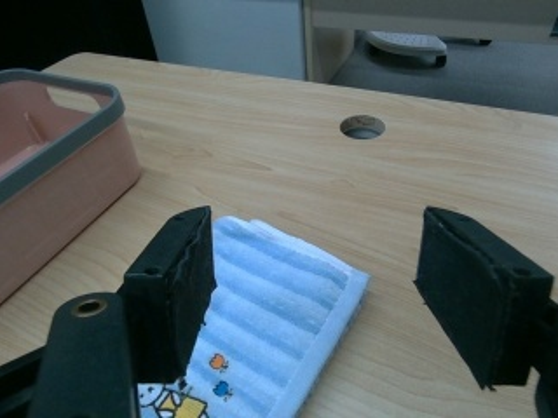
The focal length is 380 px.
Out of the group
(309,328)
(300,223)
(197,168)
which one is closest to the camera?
(309,328)

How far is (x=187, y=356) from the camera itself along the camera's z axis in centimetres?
7.6

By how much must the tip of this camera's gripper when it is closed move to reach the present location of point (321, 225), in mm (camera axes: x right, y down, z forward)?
(26, 8, 207)

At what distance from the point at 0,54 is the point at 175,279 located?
62.86 inches

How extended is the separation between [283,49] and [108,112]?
1.30 metres

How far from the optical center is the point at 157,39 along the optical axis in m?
1.61

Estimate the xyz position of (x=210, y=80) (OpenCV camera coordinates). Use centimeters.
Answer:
(-9.8, -18.3, 54.1)

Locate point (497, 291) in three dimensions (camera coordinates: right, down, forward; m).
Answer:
(0.039, 0.015, 0.067)

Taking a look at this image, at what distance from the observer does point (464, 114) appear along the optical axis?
1.376 feet

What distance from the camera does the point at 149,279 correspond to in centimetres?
6.8

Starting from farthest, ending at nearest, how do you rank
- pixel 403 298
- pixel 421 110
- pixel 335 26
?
pixel 335 26
pixel 421 110
pixel 403 298

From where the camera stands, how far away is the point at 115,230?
33.8cm

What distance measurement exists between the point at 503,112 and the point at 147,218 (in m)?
0.39

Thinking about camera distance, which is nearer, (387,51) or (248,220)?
(248,220)

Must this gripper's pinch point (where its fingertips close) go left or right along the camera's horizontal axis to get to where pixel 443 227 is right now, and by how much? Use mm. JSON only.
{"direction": "right", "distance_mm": 28}

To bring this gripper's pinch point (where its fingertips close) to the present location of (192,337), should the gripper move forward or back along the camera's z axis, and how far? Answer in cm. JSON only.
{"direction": "back", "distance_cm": 3.2}

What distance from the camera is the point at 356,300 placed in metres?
0.24

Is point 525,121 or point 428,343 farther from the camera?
point 525,121

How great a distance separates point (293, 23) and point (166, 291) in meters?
1.52

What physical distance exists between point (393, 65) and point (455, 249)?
1918 mm

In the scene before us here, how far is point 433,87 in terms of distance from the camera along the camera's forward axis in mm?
1609

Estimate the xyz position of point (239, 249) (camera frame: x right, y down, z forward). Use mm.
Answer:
(-29, 30, 280)

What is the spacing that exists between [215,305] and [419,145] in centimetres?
26.2

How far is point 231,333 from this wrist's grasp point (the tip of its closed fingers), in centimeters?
15.0

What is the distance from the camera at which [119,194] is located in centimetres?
36.5

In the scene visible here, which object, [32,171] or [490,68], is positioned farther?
[490,68]

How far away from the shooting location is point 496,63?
1715 mm
